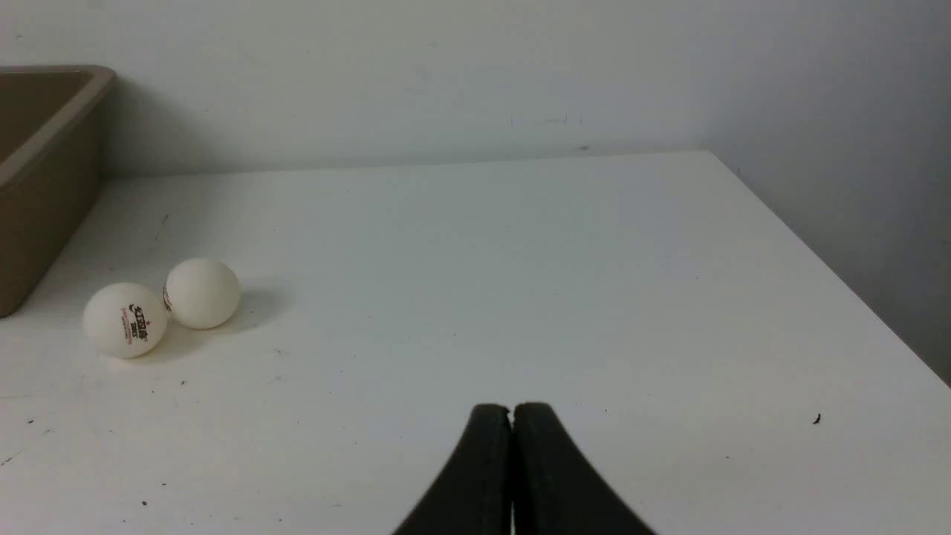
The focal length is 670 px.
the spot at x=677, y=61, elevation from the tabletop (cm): 8.3
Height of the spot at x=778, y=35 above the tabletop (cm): 10.3
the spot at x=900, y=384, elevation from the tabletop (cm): 0.0
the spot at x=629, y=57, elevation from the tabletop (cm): 8.7
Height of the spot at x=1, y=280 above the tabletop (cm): 2.9
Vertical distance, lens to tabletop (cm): 25.1
